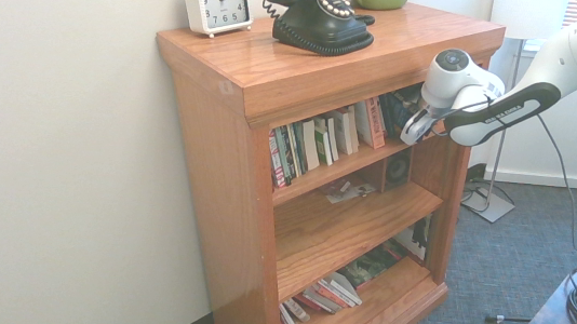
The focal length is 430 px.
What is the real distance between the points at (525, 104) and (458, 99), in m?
0.167
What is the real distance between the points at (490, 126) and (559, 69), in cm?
17.4
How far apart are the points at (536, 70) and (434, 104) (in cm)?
27.1
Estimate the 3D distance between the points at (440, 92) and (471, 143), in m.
0.135
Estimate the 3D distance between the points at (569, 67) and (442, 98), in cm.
29.5
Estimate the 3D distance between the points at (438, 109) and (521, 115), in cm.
23.1
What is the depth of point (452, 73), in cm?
91.8
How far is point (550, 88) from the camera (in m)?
0.766
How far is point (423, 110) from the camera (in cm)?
105.5
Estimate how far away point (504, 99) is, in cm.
82.6
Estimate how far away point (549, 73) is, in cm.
76.5
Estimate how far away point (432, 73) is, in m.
0.951
